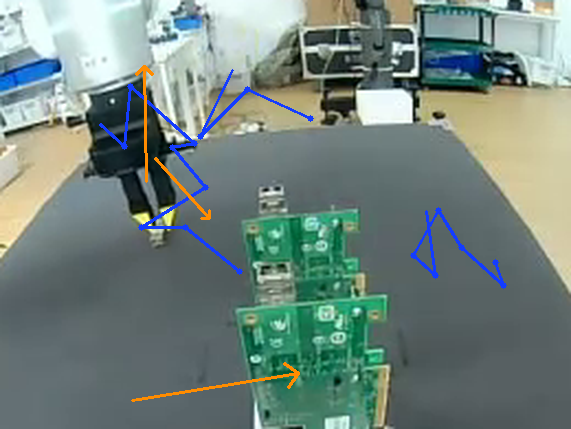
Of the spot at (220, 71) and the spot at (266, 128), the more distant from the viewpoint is the spot at (220, 71).
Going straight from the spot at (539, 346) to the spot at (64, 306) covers 0.46m.
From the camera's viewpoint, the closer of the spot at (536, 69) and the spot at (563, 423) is the spot at (563, 423).
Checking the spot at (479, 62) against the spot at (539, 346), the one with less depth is the spot at (539, 346).
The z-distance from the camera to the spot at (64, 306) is 0.45m.
